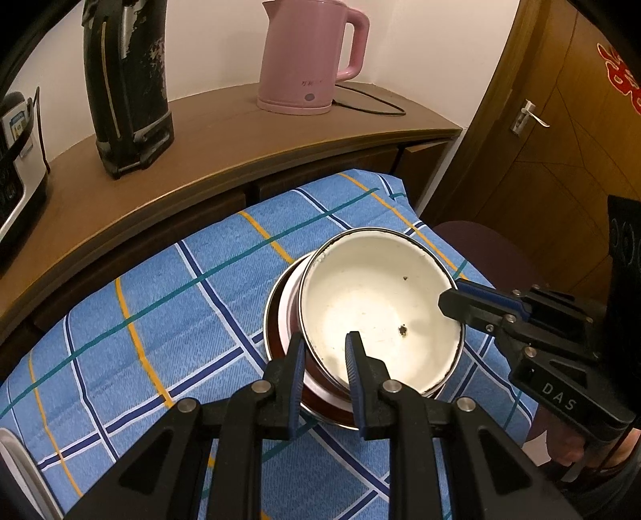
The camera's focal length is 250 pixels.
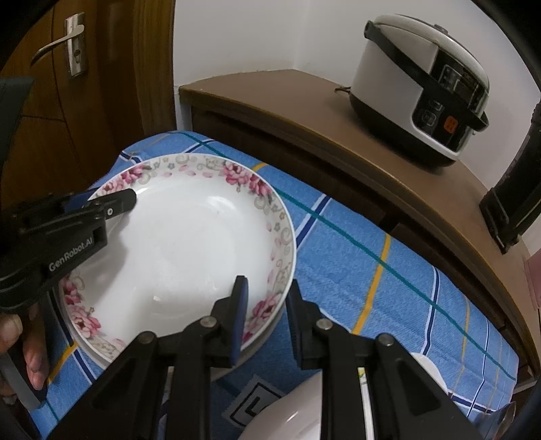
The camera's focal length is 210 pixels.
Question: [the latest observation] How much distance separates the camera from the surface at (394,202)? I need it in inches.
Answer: The z-distance from the camera to the surface at (394,202) is 7.8 inches.

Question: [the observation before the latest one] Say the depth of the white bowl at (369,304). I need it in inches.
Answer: The camera's distance to the white bowl at (369,304) comes out to 6.7 inches.

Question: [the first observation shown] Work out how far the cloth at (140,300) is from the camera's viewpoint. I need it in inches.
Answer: The cloth at (140,300) sits 7.1 inches from the camera.

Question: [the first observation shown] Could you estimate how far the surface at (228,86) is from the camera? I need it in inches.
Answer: The camera sees the surface at (228,86) at a depth of 17.7 inches.

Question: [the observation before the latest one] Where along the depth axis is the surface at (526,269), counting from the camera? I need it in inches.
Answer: The surface at (526,269) has a depth from the camera of 21.3 inches.

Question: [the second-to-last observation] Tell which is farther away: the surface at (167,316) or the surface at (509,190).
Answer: Between the surface at (167,316) and the surface at (509,190), the one lying at greater depth is the surface at (509,190).

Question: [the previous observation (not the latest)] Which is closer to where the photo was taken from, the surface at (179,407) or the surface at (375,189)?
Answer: Comparing the surface at (179,407) with the surface at (375,189), the nearer to the camera is the surface at (179,407).

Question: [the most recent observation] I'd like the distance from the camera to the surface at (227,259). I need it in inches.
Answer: The surface at (227,259) lies at roughly 5.9 inches from the camera.

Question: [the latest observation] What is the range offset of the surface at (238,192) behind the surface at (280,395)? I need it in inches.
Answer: The difference in camera distance, the surface at (238,192) minus the surface at (280,395), is 2.8 inches.

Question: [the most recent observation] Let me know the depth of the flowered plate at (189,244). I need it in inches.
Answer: The depth of the flowered plate at (189,244) is 6.1 inches.

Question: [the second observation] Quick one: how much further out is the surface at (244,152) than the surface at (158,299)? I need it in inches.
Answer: The depth offset of the surface at (244,152) relative to the surface at (158,299) is 6.1 inches.

